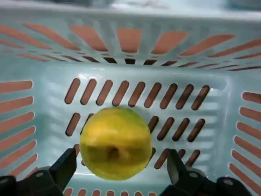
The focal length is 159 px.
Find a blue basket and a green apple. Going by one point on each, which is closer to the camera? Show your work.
Blue basket: pixel (228, 88), depth: about 21.0 cm
Green apple: pixel (116, 143), depth: about 15.8 cm
Comparison: 15.8 < 21.0
Closer to the camera: green apple
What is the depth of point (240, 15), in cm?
4.7
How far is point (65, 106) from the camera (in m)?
0.218
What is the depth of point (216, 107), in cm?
21.8
